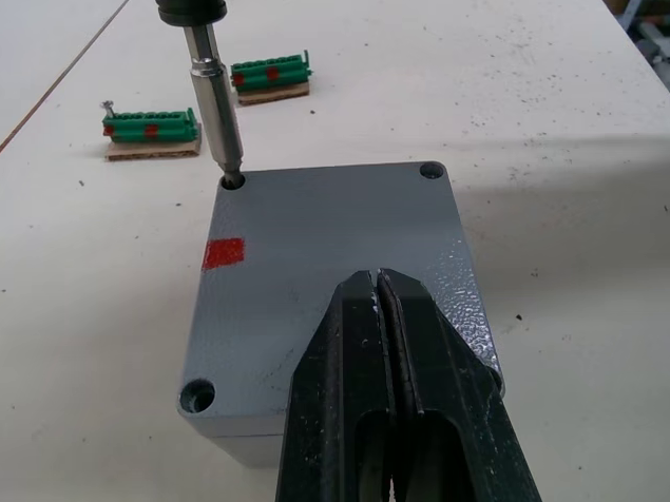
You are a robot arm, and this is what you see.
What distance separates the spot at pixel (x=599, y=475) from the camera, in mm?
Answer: 126 millimeters from the camera.
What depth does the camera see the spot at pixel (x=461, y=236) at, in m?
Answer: Approximately 0.112 meters.
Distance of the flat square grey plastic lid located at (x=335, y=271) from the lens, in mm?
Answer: Close to 107 millimeters.
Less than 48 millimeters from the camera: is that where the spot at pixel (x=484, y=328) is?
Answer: No.
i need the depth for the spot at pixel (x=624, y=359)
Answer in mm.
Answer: It's 147 millimeters away.
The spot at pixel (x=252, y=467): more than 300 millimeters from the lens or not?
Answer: No.
